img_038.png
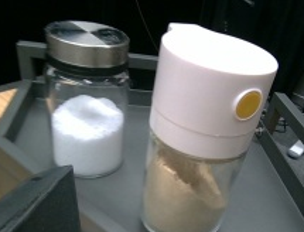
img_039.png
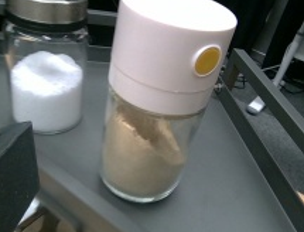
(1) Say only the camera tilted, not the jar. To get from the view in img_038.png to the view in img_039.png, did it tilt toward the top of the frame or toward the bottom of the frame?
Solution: toward the bottom of the frame
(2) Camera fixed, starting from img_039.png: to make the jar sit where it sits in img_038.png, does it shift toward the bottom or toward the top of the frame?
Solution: toward the bottom
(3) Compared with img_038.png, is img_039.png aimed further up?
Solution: no
